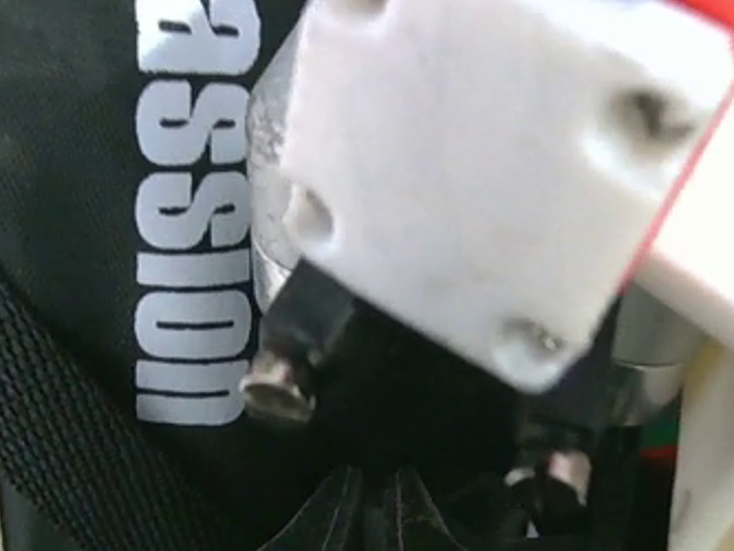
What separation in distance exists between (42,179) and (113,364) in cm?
3.0

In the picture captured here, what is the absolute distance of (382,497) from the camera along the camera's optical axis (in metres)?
0.13

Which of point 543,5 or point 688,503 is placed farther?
point 688,503

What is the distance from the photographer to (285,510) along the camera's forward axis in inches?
6.01

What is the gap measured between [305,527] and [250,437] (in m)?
0.04

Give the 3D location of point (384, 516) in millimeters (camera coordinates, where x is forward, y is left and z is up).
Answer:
(118, -2, -34)

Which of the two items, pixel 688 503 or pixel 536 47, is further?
pixel 688 503

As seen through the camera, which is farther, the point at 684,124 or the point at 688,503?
the point at 688,503

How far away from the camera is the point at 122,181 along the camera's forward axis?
0.405 ft

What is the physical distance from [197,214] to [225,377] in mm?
27

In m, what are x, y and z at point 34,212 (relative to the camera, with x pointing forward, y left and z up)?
(0.121, 0.045, 0.008)

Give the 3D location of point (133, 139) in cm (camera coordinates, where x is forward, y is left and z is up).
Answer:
(12.2, 3.2, 1.8)

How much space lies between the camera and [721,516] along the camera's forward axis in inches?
3.34

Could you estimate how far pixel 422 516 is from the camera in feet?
0.37

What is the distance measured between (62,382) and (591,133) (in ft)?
0.30

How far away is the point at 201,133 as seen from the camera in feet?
0.41

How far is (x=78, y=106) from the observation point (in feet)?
0.39

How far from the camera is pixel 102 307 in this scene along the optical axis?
129mm

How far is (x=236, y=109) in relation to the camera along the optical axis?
125 mm

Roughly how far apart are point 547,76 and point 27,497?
0.344 ft
